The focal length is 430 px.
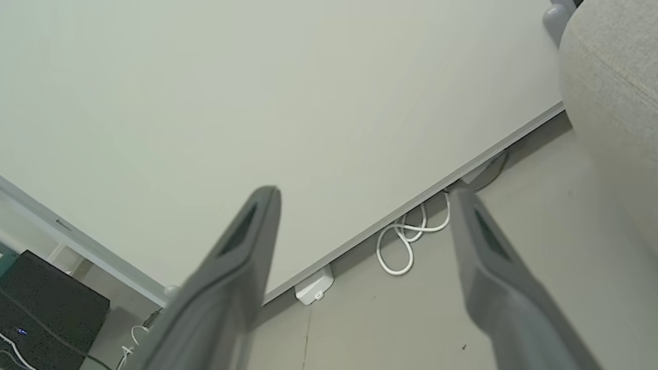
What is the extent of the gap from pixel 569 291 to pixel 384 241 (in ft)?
1.42

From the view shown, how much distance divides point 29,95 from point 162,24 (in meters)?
0.27

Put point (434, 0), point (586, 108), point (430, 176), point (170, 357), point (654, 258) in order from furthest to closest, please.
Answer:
1. point (430, 176)
2. point (434, 0)
3. point (654, 258)
4. point (586, 108)
5. point (170, 357)

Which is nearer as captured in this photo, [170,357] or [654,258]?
[170,357]

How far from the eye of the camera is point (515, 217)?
72.3 centimetres

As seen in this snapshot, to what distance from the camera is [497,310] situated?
7.3 centimetres

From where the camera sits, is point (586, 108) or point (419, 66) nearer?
point (586, 108)

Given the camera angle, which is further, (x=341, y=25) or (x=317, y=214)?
(x=317, y=214)

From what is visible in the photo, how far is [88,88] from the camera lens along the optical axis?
729mm

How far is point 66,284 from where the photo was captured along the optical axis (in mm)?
2034

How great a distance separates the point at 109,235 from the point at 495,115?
31.33 inches

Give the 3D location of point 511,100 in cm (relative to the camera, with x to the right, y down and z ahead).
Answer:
(32.0, -14.9, 71.7)

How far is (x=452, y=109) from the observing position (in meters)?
0.73

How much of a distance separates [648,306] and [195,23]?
739 mm

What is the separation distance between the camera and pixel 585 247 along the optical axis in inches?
23.22

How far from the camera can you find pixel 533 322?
0.07 metres

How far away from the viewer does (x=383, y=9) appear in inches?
25.28

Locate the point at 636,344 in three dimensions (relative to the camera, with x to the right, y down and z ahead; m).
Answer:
(0.362, 0.189, 0.462)

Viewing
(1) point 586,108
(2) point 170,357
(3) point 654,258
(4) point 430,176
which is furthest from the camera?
(4) point 430,176

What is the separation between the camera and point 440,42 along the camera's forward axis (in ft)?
2.19

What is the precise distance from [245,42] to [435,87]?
1.044 feet

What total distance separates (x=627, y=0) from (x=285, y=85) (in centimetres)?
50.6

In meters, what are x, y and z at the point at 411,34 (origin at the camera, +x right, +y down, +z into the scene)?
(0.130, -0.240, 0.661)
